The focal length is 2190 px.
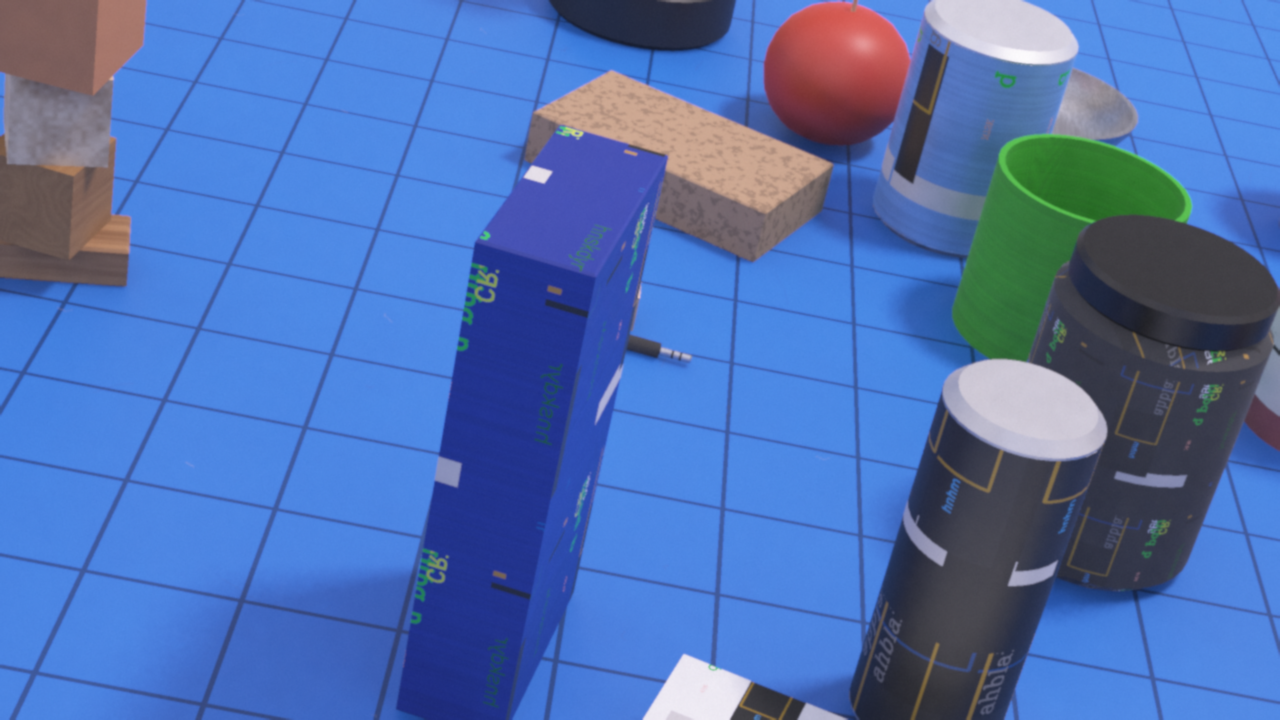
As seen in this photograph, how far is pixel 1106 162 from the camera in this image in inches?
39.57

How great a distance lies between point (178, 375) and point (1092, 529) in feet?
1.163

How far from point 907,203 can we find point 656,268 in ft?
0.452

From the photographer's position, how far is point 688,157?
103.3 centimetres

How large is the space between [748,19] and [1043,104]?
0.932 feet

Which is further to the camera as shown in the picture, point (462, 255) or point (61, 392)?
point (462, 255)

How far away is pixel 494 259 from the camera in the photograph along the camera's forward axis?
0.621 metres

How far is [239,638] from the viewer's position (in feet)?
2.385

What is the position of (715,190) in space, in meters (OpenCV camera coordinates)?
(0.035, -0.078, 1.009)

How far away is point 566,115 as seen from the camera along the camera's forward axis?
104.6cm

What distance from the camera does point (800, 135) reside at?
113.0 centimetres

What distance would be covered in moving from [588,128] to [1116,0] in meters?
0.505

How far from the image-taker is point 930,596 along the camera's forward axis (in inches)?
27.71

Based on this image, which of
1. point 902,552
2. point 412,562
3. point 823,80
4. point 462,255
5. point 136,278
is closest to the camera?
point 902,552

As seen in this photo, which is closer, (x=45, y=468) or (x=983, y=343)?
(x=45, y=468)

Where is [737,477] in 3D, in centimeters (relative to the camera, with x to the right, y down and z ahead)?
(3.8, 4.6, 86.3)

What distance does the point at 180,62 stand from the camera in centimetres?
107.9
